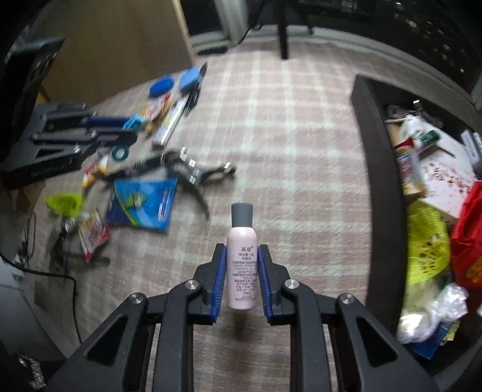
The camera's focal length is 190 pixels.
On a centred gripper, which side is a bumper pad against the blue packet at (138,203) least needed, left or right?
right
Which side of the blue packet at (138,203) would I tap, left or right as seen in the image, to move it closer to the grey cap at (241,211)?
left
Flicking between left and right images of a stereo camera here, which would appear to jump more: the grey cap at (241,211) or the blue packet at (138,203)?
the grey cap
